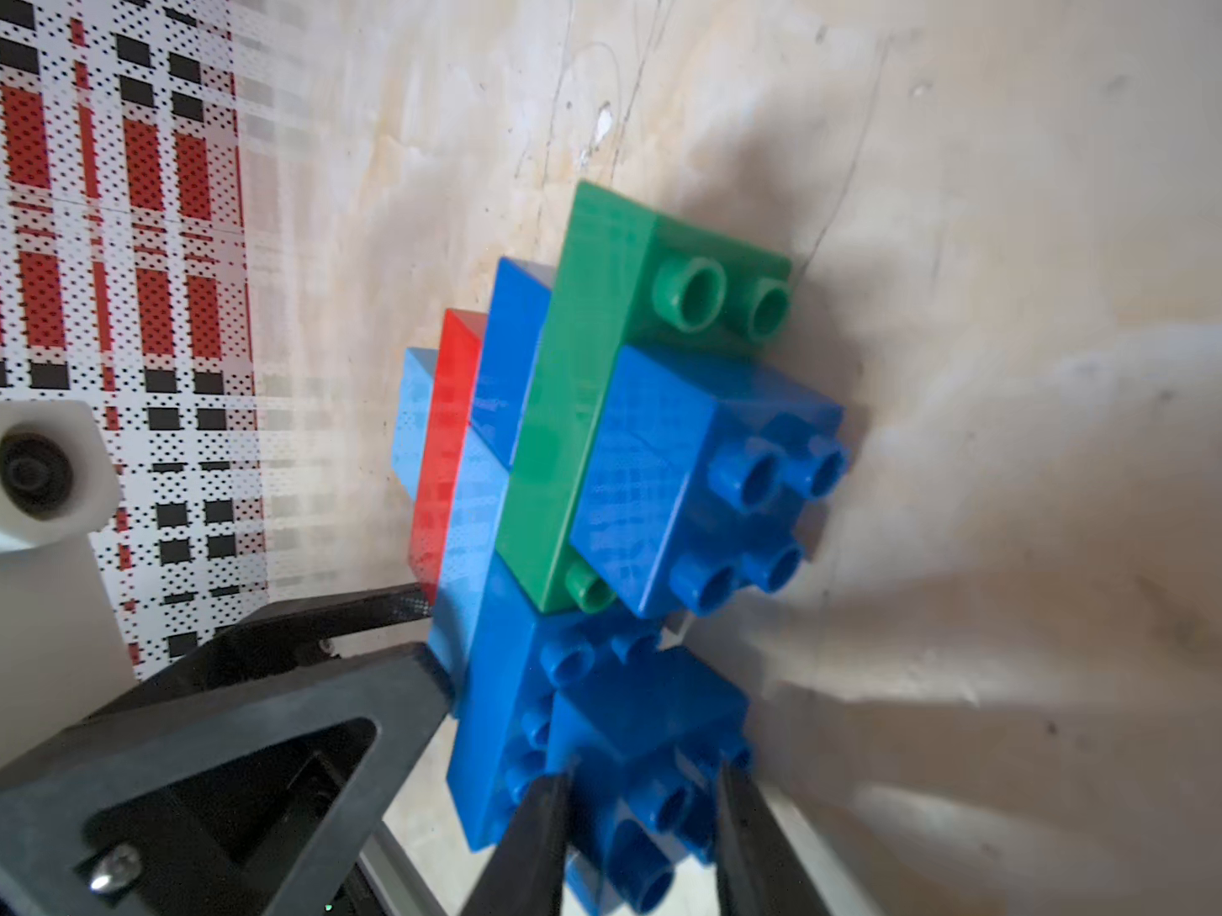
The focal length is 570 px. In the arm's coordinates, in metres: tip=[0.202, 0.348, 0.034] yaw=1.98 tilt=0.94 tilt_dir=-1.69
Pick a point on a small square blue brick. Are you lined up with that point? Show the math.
Small square blue brick: pixel (639, 720)
Spot straight below the gripper: (638, 819)
Error right in the image ≈ 0.003 m
Error up in the image ≈ 0.017 m
Image right, in the arm's axes = (cos(yaw), sin(yaw)) = (cos(1.98), sin(1.98)) = (-0.398, 0.917)
Image up, in the arm's axes = (-sin(yaw), cos(yaw)) = (-0.917, -0.398)
Move = error right · image right + error up · image up = 0.003 · (-0.398, 0.917) + 0.017 · (-0.917, -0.398) = (-0.017, -0.004) m
Target = tip + move = (0.202, 0.348) + (-0.017, -0.004) = (0.185, 0.344) m
Length of the move = √((-0.017)² + (-0.004)²) = 0.017 m
Lined up (within 0.02 m)? 0.017 < 0.02, so yes
